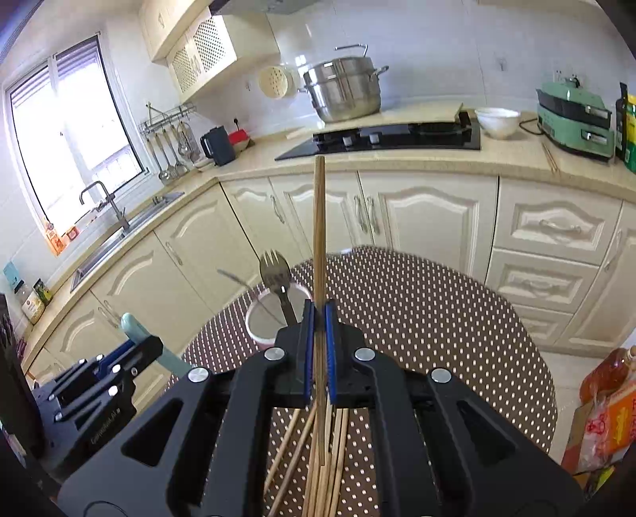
[request] Tell me the distance from the viewpoint to the surface at (296, 283).
[reply] Roughly 27.9 centimetres.
[request] Find a brown polka-dot tablecloth and give the pixel.
[reply] (417, 318)
